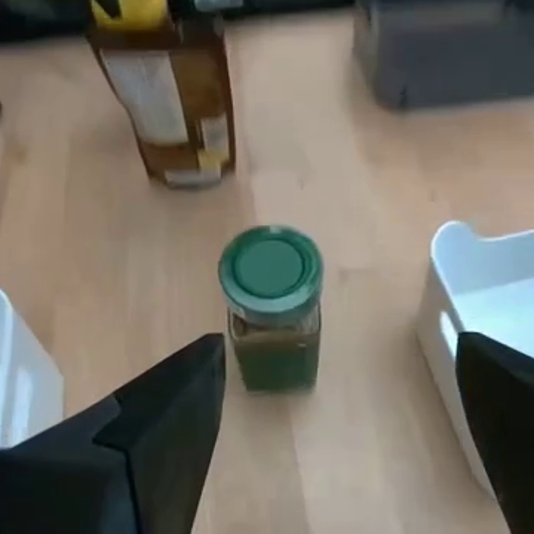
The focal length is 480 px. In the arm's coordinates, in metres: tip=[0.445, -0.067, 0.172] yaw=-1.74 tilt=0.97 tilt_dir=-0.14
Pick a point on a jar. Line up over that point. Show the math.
Jar: at (272, 313)
Going straight down, the gripper lands at: (333, 492)
Offset right in the picture: about -0.025 m
Offset up in the picture: about 0.050 m
Picture right, in the arm's axes = (cos(yaw), sin(yaw)) = (cos(-1.74), sin(-1.74)) = (-0.168, -0.986)
Picture up, in the arm's axes = (-sin(yaw), cos(yaw)) = (0.986, -0.168)
Move = offset right * picture right + offset up * picture up = -0.025 * (-0.168, -0.986) + 0.050 * (0.986, -0.168) = (0.054, 0.016) m
Goal = tip + move = (0.445, -0.067) + (0.054, 0.016) = (0.499, -0.051) m
Distance to move = sqrt(0.054^2 + 0.016^2) = 0.056 m
Already lined up (within 0.02 m)? 0.056 >= 0.02, so no
